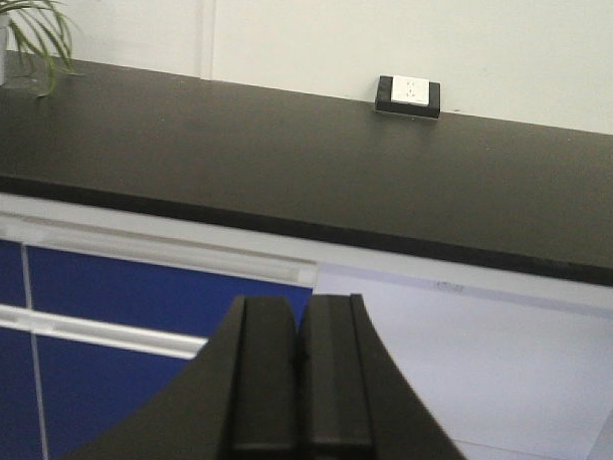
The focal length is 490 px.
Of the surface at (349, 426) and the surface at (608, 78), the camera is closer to the surface at (349, 426).
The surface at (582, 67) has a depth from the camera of 116.2 cm.
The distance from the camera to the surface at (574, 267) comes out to 58.0 cm.
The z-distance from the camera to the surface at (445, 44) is 115.9 cm.
